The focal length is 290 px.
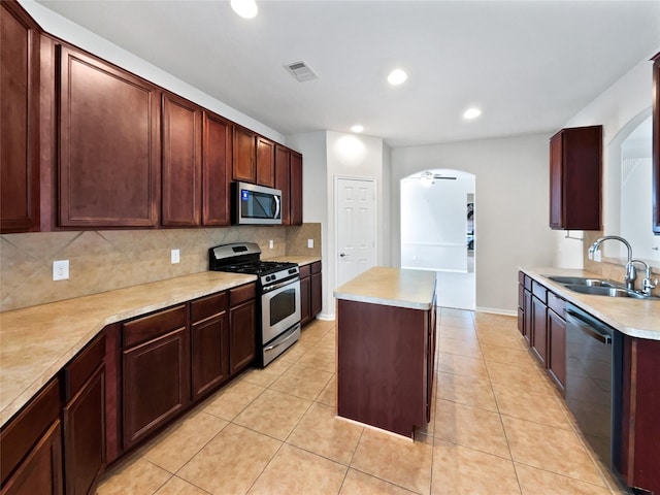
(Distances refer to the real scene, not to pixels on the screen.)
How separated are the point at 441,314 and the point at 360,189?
2388 mm

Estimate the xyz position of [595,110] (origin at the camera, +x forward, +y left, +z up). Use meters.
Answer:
(3.09, -2.86, 1.47)

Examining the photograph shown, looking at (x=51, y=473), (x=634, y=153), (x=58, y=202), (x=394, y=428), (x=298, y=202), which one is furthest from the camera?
(x=298, y=202)

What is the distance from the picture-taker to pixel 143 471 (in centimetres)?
166

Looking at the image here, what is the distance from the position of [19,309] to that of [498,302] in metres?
5.35

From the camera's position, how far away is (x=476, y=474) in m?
1.63

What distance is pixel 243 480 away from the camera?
5.27ft

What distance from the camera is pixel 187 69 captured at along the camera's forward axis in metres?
2.53

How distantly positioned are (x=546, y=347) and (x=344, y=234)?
8.77 ft

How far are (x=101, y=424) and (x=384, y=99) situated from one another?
351cm

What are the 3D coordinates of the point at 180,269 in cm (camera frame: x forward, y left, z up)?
(274, 142, -21)

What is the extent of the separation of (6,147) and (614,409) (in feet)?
10.5

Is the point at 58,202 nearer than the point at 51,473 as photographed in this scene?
No

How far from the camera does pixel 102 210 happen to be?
1.82 metres

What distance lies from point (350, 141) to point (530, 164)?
2.73 meters

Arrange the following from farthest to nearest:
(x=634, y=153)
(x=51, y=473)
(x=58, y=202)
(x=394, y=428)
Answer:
(x=634, y=153) > (x=394, y=428) > (x=58, y=202) > (x=51, y=473)

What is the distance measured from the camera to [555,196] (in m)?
3.16

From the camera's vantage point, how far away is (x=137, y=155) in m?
2.01

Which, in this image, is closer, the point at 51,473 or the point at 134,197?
the point at 51,473

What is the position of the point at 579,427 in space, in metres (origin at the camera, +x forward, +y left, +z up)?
(1.95, -1.69, -1.22)

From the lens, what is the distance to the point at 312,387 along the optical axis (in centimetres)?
254

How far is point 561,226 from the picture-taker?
3012 millimetres

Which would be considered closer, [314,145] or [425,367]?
[425,367]
